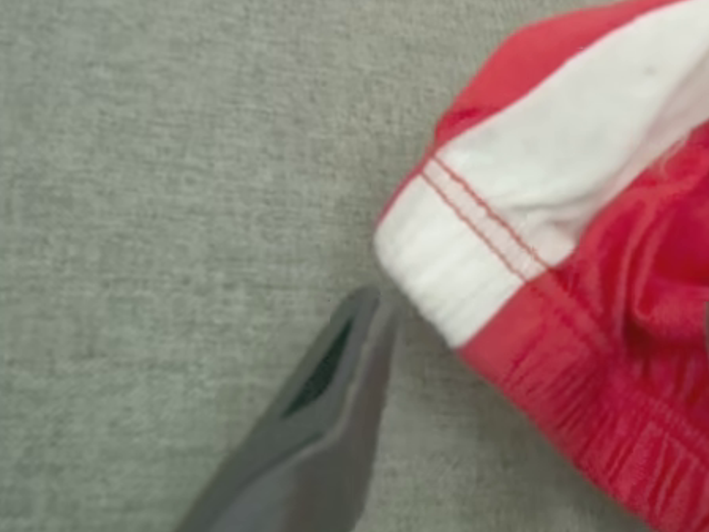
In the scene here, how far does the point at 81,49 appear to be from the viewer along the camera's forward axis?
151mm

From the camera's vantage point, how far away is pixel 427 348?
13.3cm

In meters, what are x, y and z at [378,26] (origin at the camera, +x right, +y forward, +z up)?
(0.005, 0.171, 0.053)

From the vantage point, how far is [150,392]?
0.122 m

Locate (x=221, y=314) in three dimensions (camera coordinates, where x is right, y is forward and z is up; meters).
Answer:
(-0.020, 0.130, -0.007)

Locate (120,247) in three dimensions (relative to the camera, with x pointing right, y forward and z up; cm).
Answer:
(-3.6, 13.3, 0.3)

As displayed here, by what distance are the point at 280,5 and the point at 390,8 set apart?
0.97 inches

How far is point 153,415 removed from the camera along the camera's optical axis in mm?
121

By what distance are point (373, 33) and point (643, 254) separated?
8.6 cm

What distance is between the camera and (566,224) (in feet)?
0.347

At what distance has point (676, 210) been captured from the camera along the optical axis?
119mm

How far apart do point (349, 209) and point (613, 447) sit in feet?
0.207

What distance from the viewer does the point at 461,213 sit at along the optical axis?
10.5cm

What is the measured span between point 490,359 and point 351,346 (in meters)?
0.022

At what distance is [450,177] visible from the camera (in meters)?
0.106

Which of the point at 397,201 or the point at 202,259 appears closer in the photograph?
the point at 397,201

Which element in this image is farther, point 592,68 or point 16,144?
point 16,144

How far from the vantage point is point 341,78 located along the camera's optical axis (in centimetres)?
16.1

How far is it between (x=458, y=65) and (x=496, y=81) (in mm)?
64

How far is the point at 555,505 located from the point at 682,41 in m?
0.076
